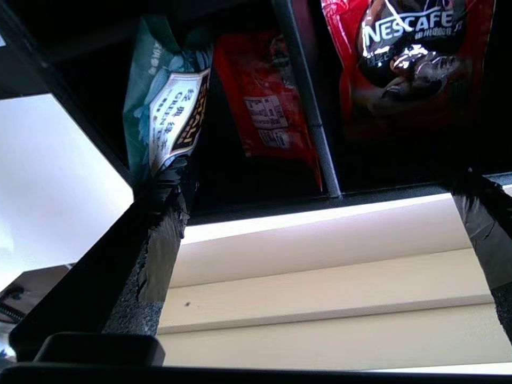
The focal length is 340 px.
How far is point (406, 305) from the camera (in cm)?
35.2
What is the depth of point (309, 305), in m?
0.389
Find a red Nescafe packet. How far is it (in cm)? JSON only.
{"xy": [410, 43], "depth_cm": 13.8}
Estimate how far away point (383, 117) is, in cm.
15.7
